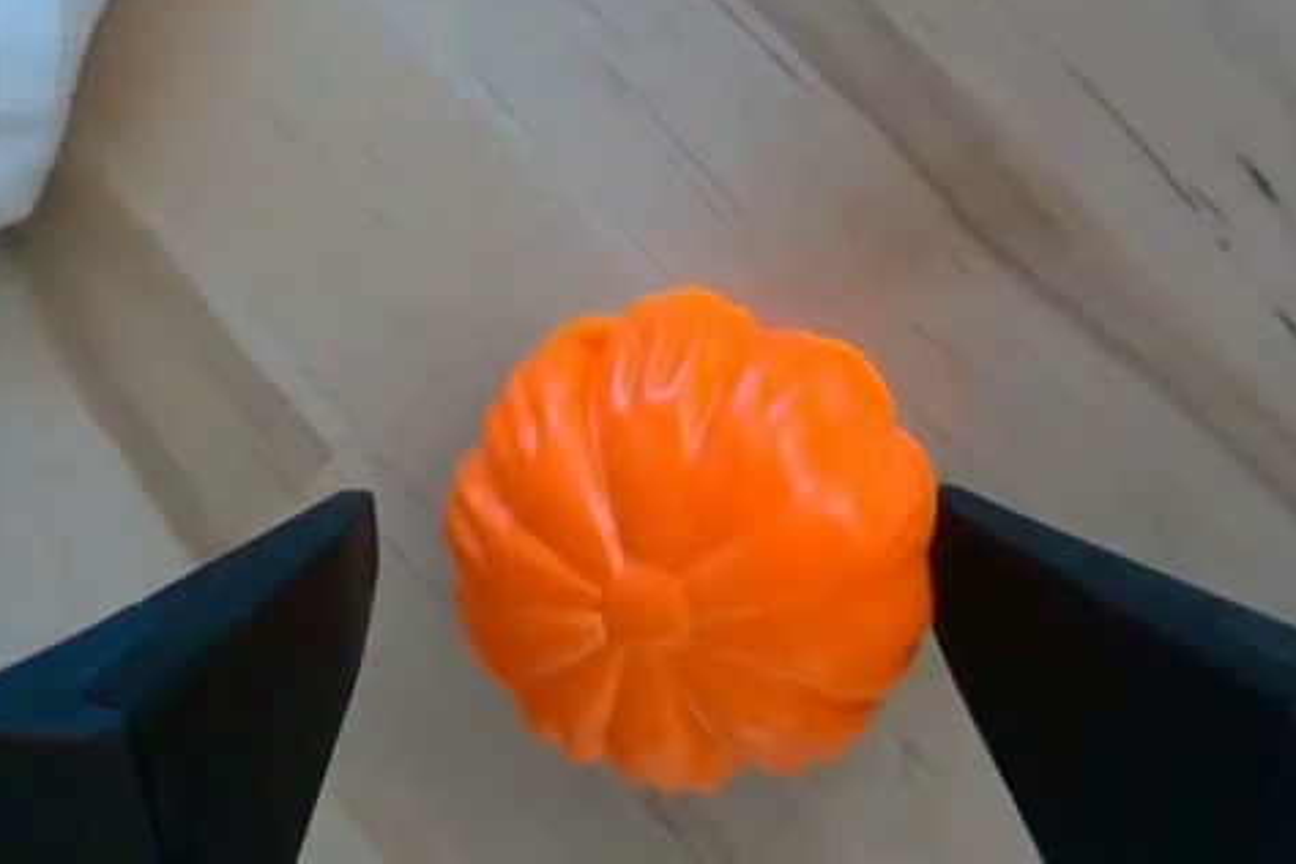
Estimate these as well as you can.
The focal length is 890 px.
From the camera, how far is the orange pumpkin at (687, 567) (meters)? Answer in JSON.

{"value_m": 0.086}

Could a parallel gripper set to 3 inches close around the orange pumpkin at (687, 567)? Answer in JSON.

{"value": true}

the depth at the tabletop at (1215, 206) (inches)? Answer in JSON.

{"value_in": 3.8}

